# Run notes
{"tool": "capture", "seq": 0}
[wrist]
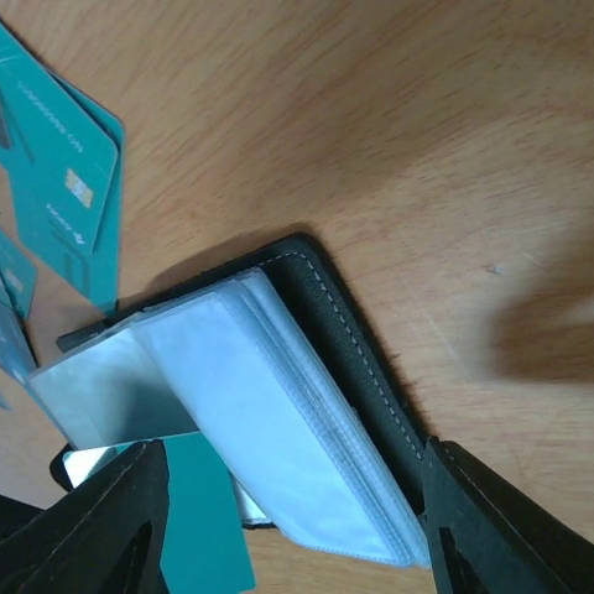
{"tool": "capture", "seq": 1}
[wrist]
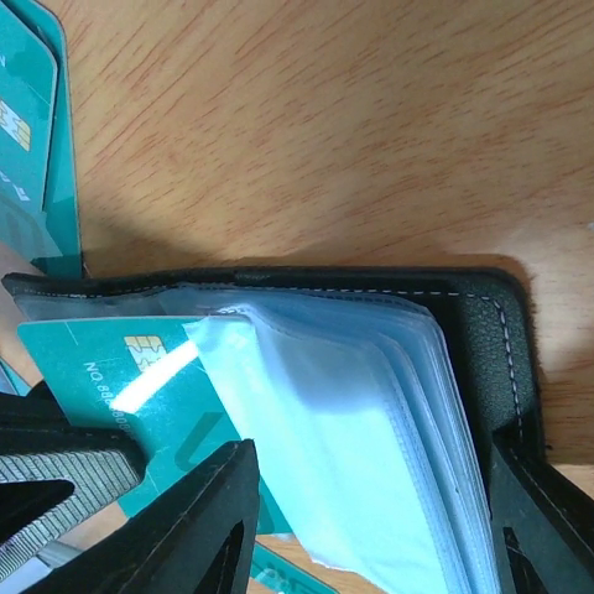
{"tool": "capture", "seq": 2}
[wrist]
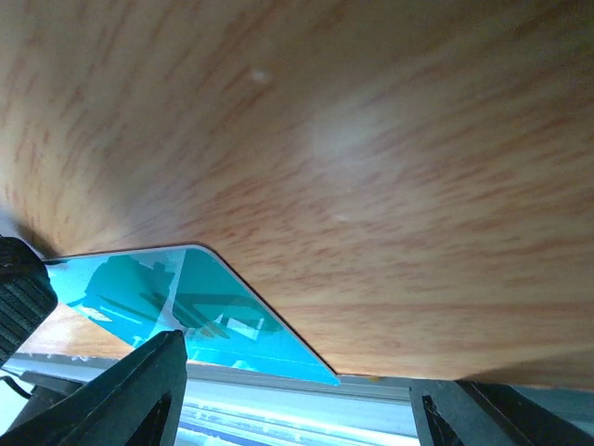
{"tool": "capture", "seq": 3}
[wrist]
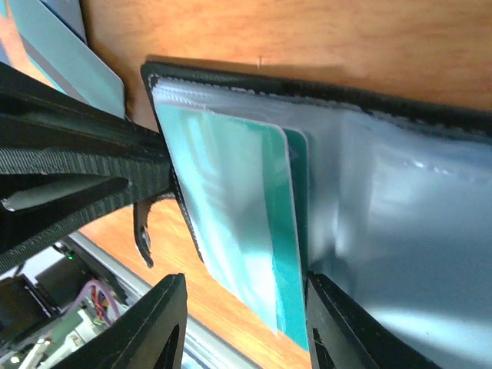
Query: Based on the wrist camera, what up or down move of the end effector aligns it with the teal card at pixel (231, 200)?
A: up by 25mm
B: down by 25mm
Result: A
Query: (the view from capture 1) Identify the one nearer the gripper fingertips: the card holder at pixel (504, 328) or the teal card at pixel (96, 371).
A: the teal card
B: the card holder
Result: B
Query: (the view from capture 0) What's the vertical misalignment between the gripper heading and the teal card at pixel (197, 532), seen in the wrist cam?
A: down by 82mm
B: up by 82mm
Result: A
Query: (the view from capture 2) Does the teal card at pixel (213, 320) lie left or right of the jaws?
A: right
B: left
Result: B
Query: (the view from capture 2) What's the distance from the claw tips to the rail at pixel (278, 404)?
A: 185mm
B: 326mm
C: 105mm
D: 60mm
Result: D
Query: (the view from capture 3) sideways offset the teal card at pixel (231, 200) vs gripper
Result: left by 5mm
